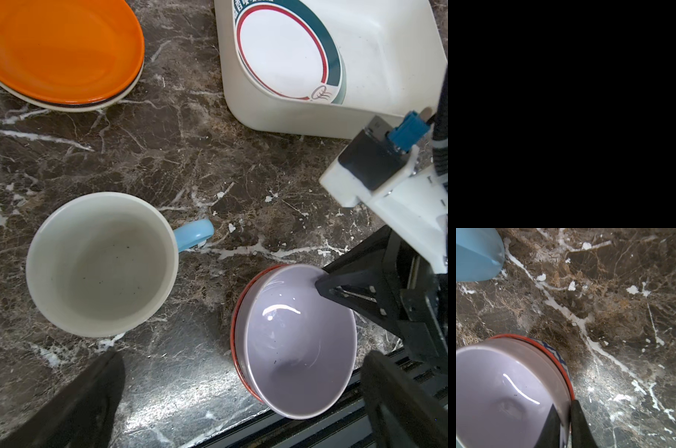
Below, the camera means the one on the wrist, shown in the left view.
Compared with the fingertips, the blue mug near (101,264) sits off to the side by 5.2 inches to the left.
The distance from the camera to the blue mug near (101,264) is 9.5 inches.
